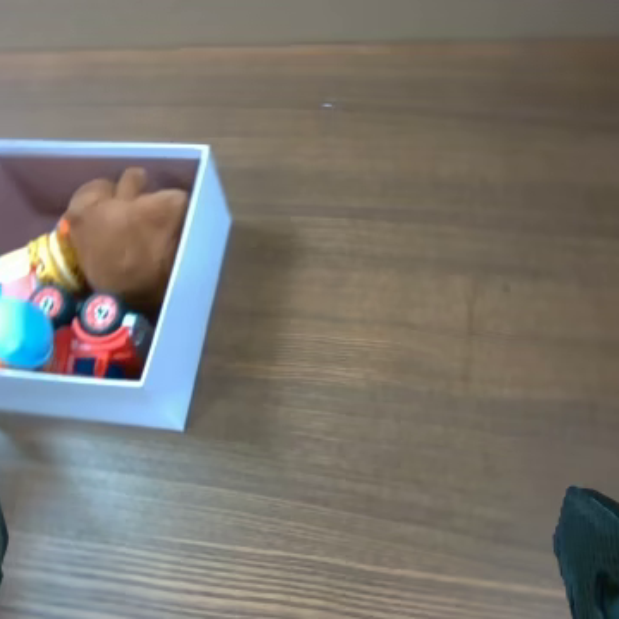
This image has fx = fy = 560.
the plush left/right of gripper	left
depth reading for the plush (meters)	0.400
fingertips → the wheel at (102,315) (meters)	0.314
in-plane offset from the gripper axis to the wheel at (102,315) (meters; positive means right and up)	-0.127, -0.092
